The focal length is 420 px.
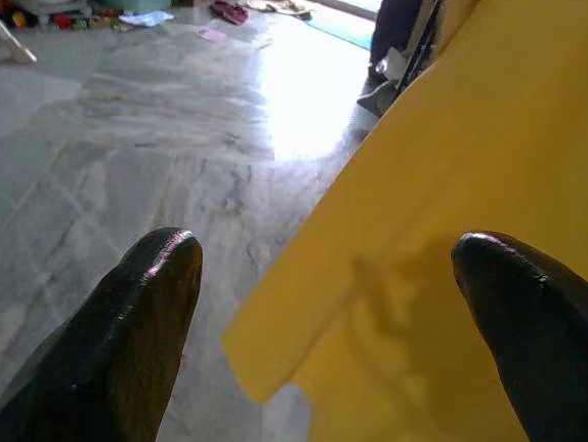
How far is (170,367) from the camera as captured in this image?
0.274 ft

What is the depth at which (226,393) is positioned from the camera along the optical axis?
2.620ft

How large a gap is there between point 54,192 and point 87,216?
11.6cm

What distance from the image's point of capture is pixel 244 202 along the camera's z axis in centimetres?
118.8

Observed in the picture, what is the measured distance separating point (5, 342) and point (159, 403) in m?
0.887

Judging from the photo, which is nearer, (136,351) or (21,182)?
(136,351)

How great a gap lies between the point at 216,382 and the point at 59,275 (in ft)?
1.332

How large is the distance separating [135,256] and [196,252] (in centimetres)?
1.8

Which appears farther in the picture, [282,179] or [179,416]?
[282,179]

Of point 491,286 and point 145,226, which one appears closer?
point 491,286

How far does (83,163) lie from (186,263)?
3.909ft

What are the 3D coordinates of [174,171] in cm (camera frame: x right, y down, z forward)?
(-34.0, -14.1, 120.8)

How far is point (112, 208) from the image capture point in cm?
105.2

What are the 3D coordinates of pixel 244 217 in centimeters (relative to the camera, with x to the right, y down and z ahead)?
(-13.4, -0.8, 114.4)

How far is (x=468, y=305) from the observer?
97mm

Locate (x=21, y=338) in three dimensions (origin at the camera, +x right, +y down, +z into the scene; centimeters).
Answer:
(-51.0, 22.1, 79.1)

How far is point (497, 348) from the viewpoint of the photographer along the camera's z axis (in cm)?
8.2

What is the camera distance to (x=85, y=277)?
35.50 inches

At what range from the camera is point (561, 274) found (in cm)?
7.3

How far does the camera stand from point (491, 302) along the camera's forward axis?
86 mm

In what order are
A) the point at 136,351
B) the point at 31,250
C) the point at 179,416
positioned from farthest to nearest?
the point at 31,250, the point at 179,416, the point at 136,351

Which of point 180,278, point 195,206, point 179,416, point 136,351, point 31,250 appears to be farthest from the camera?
point 195,206
